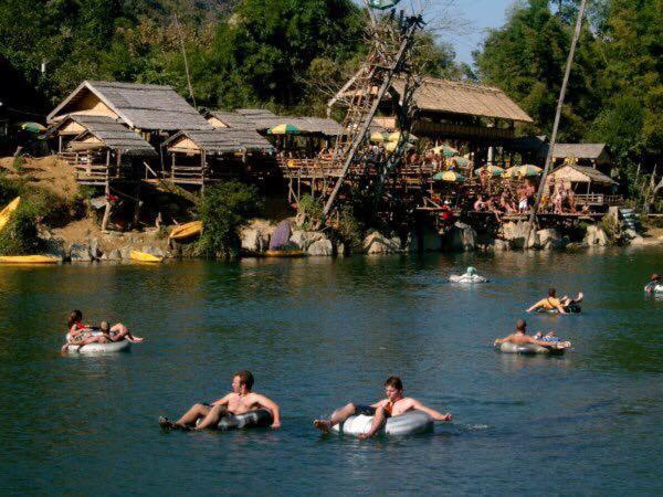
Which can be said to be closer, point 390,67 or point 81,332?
point 81,332

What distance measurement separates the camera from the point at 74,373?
89.5ft

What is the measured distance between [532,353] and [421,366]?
353 centimetres

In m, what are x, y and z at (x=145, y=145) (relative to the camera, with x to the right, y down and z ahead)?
(-9.14, -5.07, 53.88)

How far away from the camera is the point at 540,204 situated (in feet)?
226

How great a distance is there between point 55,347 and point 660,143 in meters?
58.9

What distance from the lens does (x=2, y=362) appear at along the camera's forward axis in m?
28.5

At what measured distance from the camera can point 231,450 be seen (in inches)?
826

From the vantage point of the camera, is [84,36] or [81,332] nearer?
[81,332]

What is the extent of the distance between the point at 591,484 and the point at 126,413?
996 cm

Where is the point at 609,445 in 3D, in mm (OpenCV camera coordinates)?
(5488, 3895, 21672)

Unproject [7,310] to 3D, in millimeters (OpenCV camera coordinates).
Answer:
(-10684, 2057, 36156)

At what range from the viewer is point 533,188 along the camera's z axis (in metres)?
69.8

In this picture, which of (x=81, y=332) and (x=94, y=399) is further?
(x=81, y=332)

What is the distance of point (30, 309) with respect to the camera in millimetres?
36406

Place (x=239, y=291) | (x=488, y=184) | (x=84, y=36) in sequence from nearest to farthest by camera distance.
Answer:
(x=239, y=291)
(x=488, y=184)
(x=84, y=36)

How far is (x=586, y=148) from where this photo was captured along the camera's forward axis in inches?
3034

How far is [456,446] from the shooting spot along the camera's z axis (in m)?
21.4

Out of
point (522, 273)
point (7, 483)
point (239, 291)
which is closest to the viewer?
point (7, 483)

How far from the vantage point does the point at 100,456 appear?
811 inches

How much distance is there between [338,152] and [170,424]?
38.7 meters

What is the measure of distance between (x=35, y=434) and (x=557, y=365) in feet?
46.3

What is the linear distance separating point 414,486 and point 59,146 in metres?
43.1
